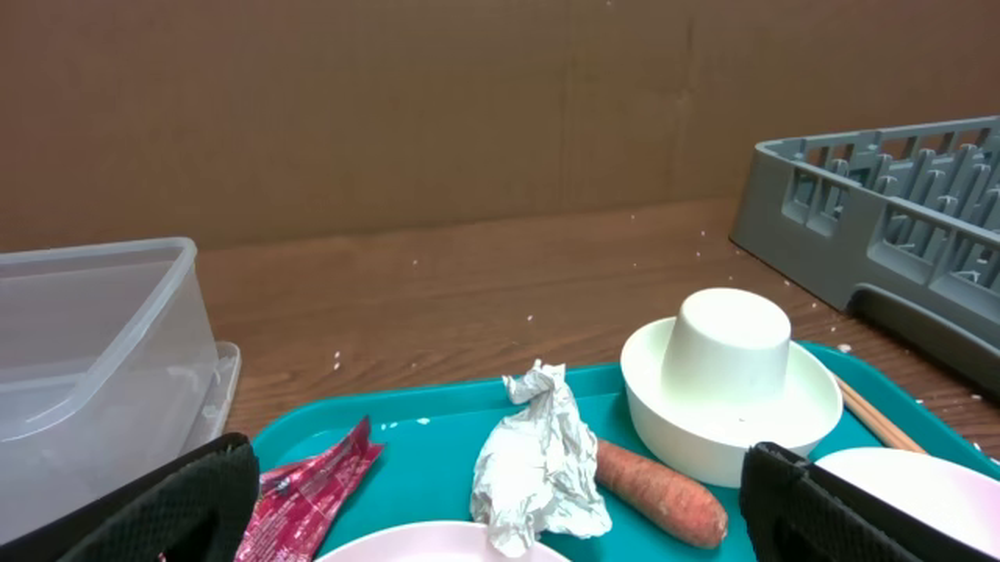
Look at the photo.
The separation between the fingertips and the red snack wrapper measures 21.1 centimetres.
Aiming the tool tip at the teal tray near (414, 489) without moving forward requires 4.9 centimetres left and 16.0 centimetres down.
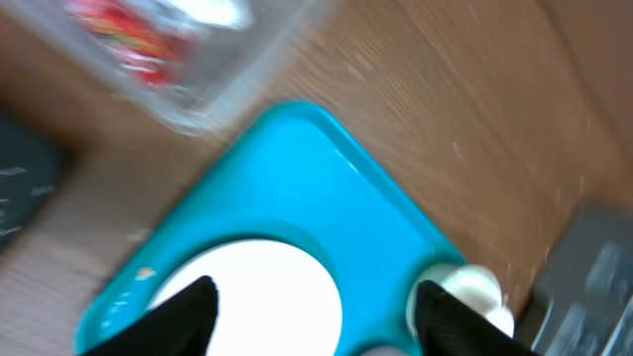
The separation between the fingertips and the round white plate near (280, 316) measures 25.2 centimetres.
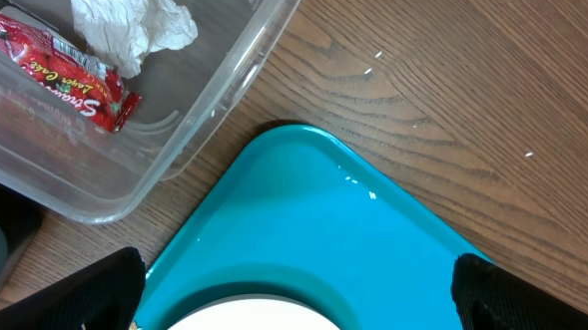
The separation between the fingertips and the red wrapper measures 18.4 centimetres.
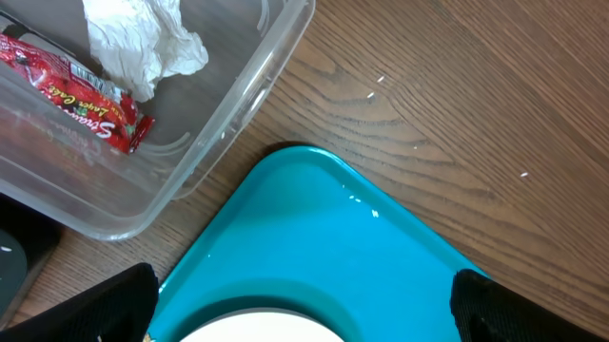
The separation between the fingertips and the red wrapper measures 18.4 centimetres.
